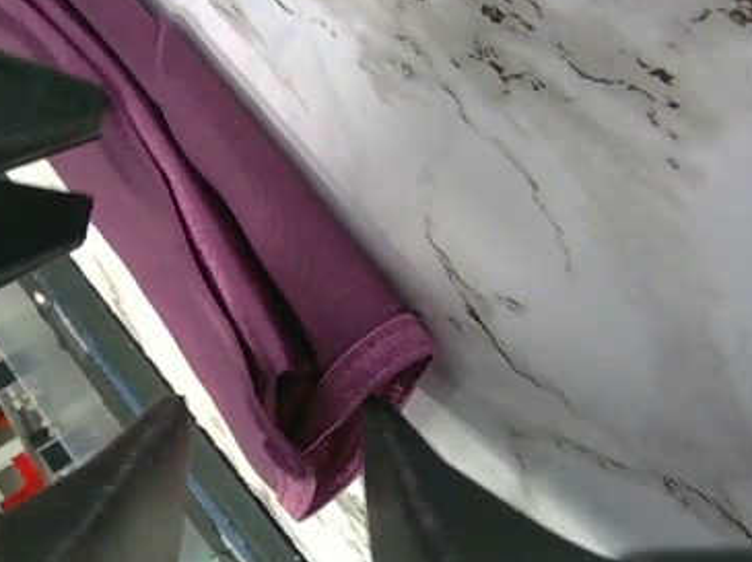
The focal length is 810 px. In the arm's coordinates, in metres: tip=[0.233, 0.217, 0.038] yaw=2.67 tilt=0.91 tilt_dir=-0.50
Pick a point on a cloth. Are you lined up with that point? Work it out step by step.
Cloth: at (293, 330)
Where the gripper would land if lowered straight down: (321, 384)
Error right in the image ≈ -0.013 m
Error up in the image ≈ 0.000 m
Image right, in the arm's axes = (cos(yaw), sin(yaw)) = (cos(2.67), sin(2.67)) = (-0.891, 0.454)
Image up, in the arm's axes = (-sin(yaw), cos(yaw)) = (-0.454, -0.891)
Move = error right · image right + error up · image up = -0.013 · (-0.891, 0.454) + 0.000 · (-0.454, -0.891) = (0.012, -0.006) m
Target = tip + move = (0.233, 0.217) + (0.012, -0.006) = (0.245, 0.211) m
Length of the move = √(0.012² + (-0.006)²) = 0.013 m
Lined up (within 0.02 m)? 0.013 < 0.02, so yes
